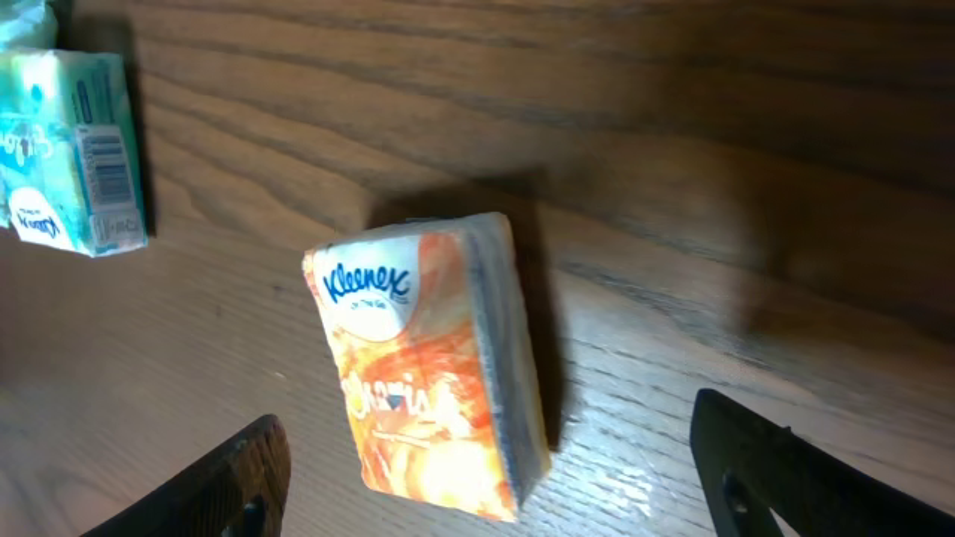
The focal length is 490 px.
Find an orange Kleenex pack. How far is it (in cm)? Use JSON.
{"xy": [415, 285], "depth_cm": 11.1}
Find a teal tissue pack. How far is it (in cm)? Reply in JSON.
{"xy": [70, 191], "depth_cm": 17.6}
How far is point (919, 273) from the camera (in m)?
0.09
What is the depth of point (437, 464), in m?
0.12
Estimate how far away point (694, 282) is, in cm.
11.1
